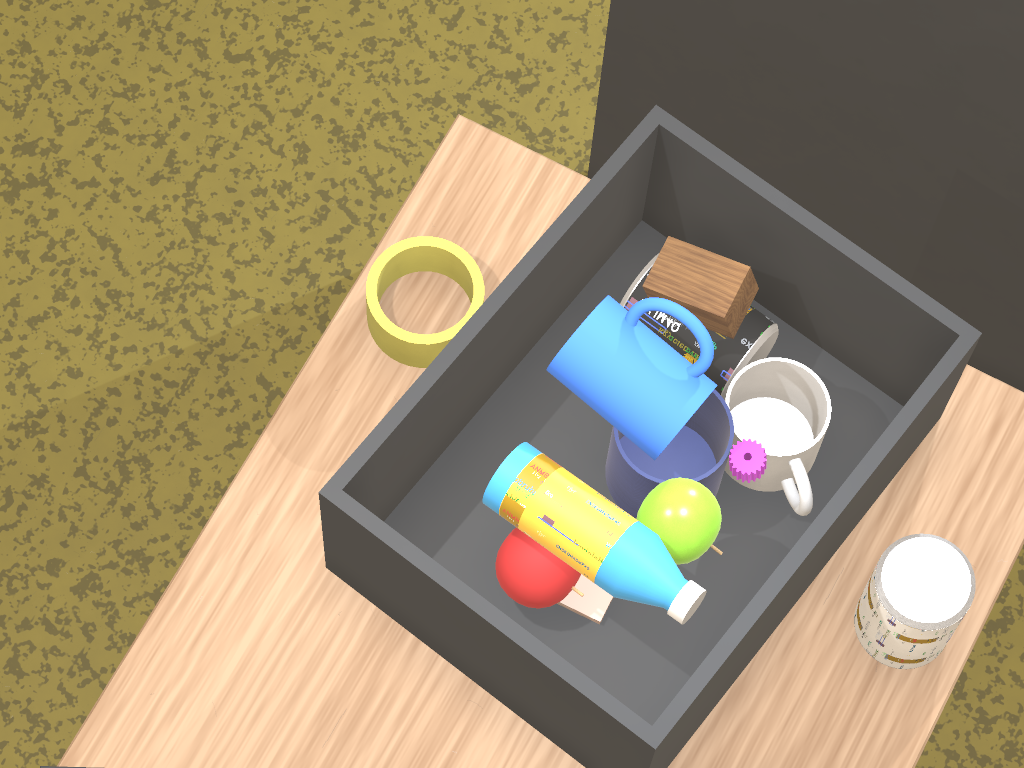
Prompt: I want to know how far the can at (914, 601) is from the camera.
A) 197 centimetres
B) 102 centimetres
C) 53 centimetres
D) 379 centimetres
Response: A

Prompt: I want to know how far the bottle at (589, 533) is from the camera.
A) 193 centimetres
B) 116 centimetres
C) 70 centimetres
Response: A

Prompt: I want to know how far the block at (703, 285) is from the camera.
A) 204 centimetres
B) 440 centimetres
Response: A

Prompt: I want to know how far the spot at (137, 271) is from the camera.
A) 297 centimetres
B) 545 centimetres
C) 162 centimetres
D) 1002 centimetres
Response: A

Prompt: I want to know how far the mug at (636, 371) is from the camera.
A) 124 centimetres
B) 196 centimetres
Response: B

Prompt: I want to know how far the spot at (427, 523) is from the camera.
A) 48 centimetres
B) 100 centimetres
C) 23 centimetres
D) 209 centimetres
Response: D

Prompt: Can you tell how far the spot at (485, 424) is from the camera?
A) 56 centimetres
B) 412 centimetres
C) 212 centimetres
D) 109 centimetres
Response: C

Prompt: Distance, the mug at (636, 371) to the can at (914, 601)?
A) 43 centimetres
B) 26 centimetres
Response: B

